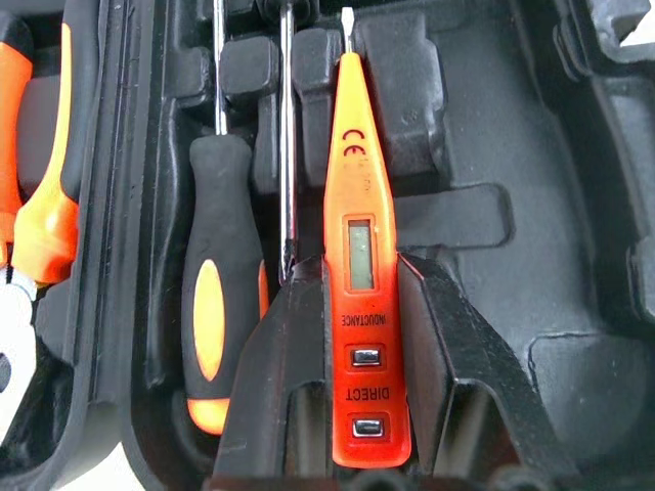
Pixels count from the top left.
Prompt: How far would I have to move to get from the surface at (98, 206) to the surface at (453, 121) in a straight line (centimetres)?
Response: Roughly 10.9 centimeters.

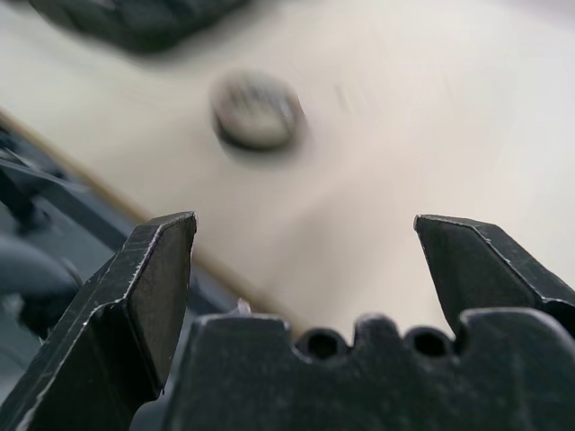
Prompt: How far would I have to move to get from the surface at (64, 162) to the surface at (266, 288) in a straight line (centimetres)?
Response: Roughly 13.4 centimeters.

